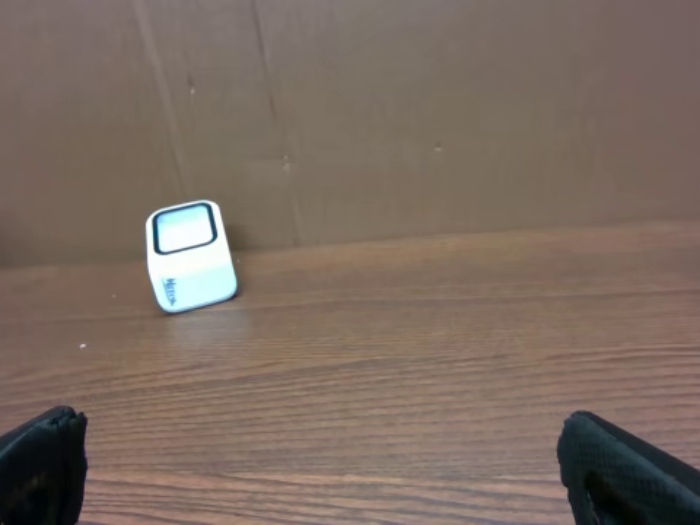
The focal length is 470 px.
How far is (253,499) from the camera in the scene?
298mm

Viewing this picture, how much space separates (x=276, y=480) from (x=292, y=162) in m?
0.405

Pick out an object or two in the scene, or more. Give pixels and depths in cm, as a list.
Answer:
- brown cardboard wall (484, 101): 54.6 cm
- scanner (188, 255): 51.3 cm

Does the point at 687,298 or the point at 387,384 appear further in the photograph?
the point at 687,298

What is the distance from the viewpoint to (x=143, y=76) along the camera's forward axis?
581 millimetres

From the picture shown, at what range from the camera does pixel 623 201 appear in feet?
1.898

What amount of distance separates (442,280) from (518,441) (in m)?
0.227

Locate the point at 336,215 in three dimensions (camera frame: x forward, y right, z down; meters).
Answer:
(0.632, -0.019, -0.063)

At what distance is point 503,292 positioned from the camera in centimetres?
48.0

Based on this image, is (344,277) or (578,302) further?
(344,277)

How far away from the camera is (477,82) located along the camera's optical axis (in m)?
0.539

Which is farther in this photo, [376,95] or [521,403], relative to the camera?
[376,95]

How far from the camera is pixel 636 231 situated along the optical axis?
1.844ft

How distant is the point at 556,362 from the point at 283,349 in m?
0.232

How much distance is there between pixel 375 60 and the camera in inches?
21.31

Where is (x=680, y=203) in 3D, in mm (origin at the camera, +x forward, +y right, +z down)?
(571, 393, -70)

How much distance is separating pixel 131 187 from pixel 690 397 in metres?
0.658

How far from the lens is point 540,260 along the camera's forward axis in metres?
0.530
